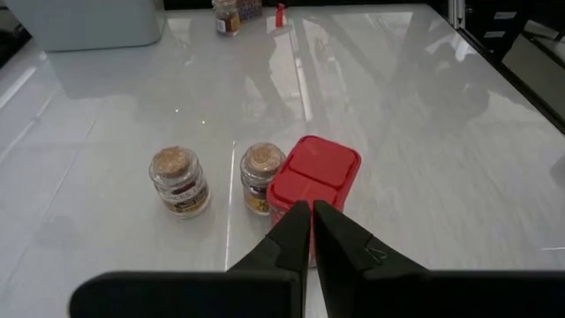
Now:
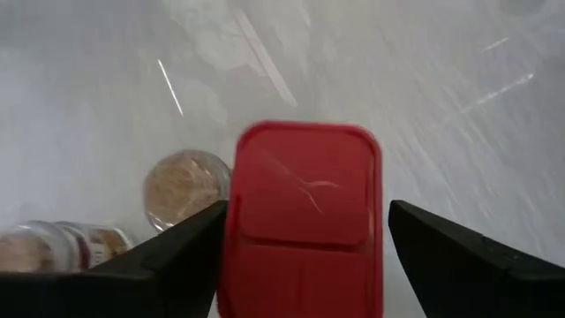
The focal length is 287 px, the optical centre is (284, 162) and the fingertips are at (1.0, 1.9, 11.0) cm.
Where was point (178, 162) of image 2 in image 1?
[267, 145]
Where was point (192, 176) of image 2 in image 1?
[271, 152]
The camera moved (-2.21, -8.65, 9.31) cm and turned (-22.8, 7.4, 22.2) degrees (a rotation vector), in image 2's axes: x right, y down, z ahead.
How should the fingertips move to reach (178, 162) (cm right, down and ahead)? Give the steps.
In image 1: (267, 145)
Lens distortion: small
With the camera's turn undone = (267, 145) rotated by (22.8, -7.4, -22.2) degrees = (196, 39)
Shift in y = 39 - 162 = -123 px
Pixels from centre = 39 - 162 = -123 px
Depth = (focal length × move down - pixels from centre × move ahead) / shift = (287 × (-8.65) - (-123) × 9.31) / (-123) = (-2482.55 - (-1145.13)) / (-123) = -1337.42 / (-123) = 10.9 cm
Right of the camera = (x - centre x) × depth / focal length = (178 - 284) × 10.9 / 287 = -4.0 cm
Down from the camera = (y - centre y) × depth / focal length = (162 - 162) × 10.9 / 287 = 0.0 cm
From the fingertips = (right, down, depth) - fingertips = (-4.0, 0.0, 10.9) - (1.0, 1.9, 11.0) = (-5.0, -1.9, -0.1) cm
Between the fingers? no
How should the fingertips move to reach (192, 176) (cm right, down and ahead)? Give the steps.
In image 1: (271, 152)
Lens distortion: small
With the camera's turn undone = (271, 152) rotated by (22.8, -7.4, -22.2) degrees = (204, 46)
Shift in y = 46 - 176 = -130 px
Pixels from centre = 46 - 162 = -116 px
Depth = (focal length × move down - pixels from centre × move ahead) / shift = (287 × (-8.65) - (-116) × 9.31) / (-130) = (-2482.55 - (-1079.96)) / (-130) = -1402.59 / (-130) = 10.8 cm
Right of the camera = (x - centre x) × depth / focal length = (192 - 284) × 10.8 / 287 = -3.5 cm
Down from the camera = (y - centre y) × depth / focal length = (176 - 162) × 10.8 / 287 = 0.5 cm
From the fingertips = (right, down, depth) - fingertips = (-3.5, 0.5, 10.8) - (1.0, 1.9, 11.0) = (-4.5, -1.4, -0.2) cm
Between the fingers? maybe
